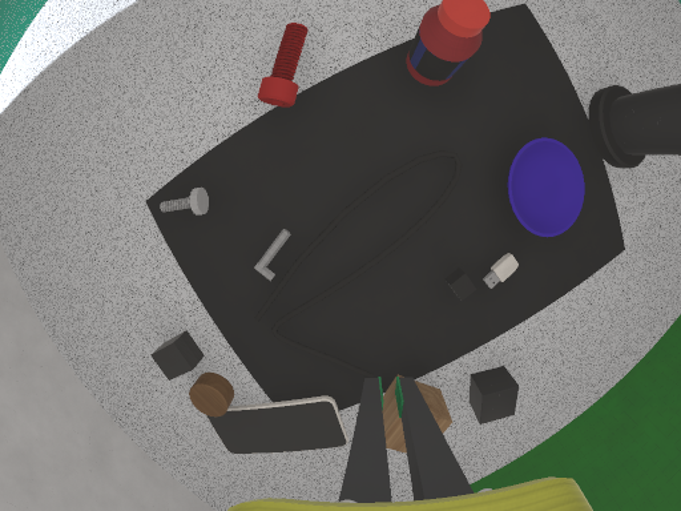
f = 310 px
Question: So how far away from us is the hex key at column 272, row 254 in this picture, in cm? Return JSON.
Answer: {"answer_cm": 26.6}

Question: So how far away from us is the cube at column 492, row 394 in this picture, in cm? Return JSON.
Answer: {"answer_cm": 25.4}

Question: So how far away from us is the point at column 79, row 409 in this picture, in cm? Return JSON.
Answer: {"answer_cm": 34.5}

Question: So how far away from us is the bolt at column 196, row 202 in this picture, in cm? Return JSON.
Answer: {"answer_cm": 24.2}

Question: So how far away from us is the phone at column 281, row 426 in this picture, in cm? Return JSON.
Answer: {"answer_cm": 30.8}

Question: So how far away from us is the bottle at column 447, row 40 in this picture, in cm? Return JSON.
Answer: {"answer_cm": 15.5}

